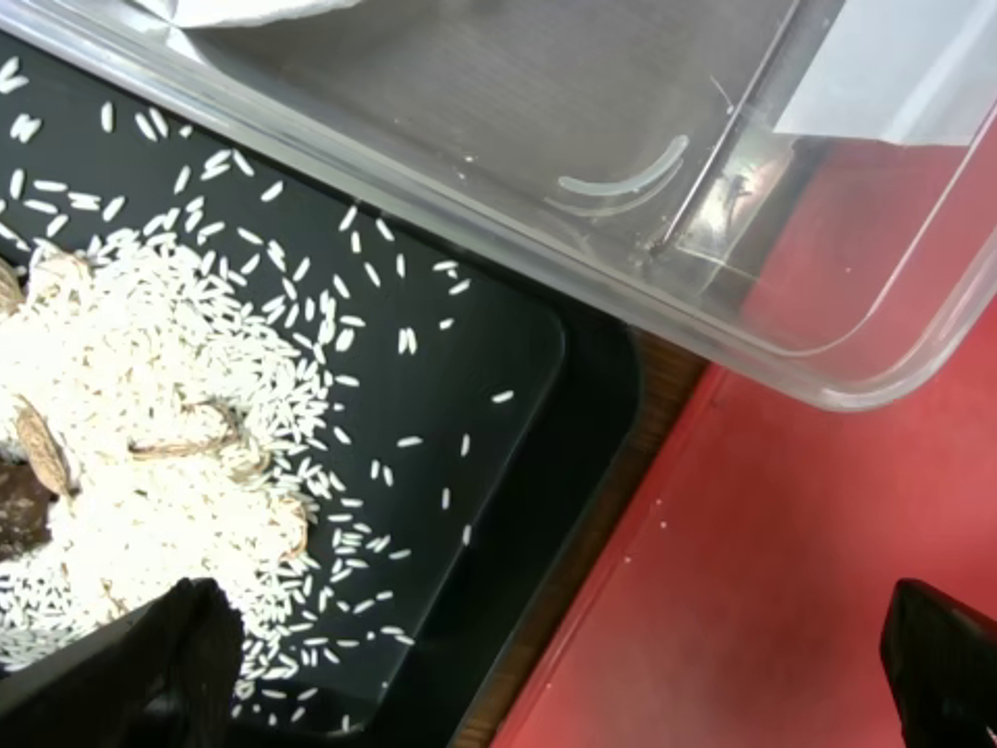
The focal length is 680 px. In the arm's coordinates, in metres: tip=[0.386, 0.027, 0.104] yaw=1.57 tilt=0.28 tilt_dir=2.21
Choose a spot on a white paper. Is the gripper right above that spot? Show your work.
White paper: pixel (919, 63)
Going straight down, the gripper lands at: (473, 384)
Gap right in the image ≈ 0.084 m
Gap up in the image ≈ 0.082 m
Image right, in the arm's axes = (cos(yaw), sin(yaw)) = (cos(1.57), sin(1.57)) = (0.001, 1.000)
Image up, in the arm's axes = (-sin(yaw), cos(yaw)) = (-1.000, 0.001)
Move = gap right · image right + gap up · image up = 0.084 · (0.001, 1.000) + 0.082 · (-1.000, 0.001) = (-0.082, 0.084) m
New position = tip + move = (0.386, 0.027) + (-0.082, 0.084) = (0.304, 0.111) m
Distance to move = √((-0.082)² + 0.084²) = 0.117 m
Lined up (within 0.02 m)? 0.117 ≥ 0.02, so no
